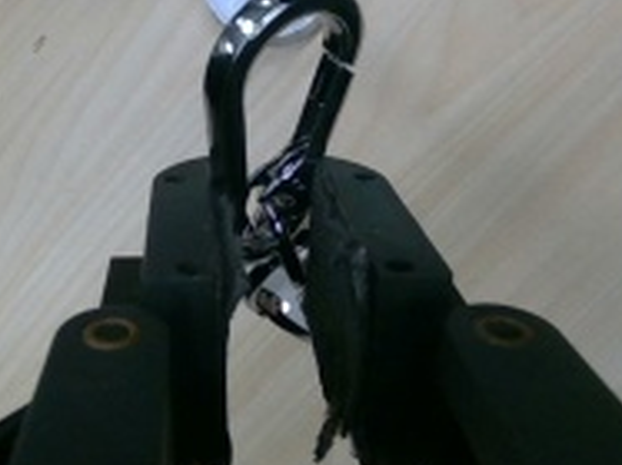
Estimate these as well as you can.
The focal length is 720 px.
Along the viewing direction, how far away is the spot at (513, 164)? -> 0.317 m.
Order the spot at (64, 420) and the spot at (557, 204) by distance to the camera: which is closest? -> The spot at (64, 420).
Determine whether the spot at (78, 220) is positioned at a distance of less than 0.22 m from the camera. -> No.
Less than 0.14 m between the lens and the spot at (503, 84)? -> No.
